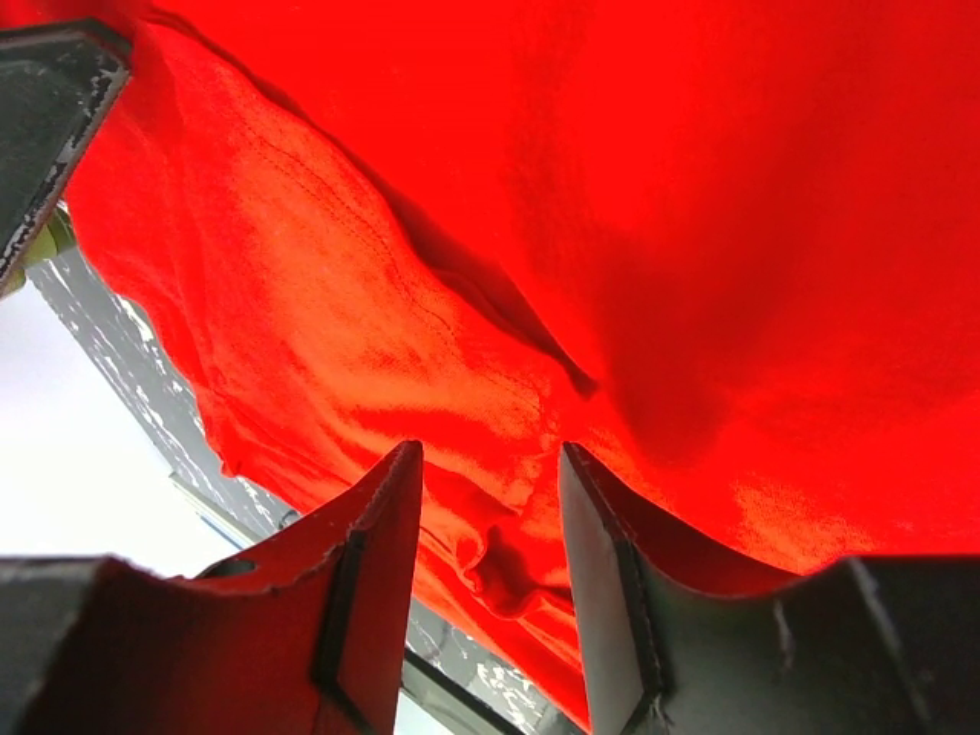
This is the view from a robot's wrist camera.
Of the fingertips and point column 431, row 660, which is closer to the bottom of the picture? point column 431, row 660
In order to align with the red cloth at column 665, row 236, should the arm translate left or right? right
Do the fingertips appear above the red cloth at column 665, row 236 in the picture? no
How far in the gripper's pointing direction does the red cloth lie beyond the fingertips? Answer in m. 0.014
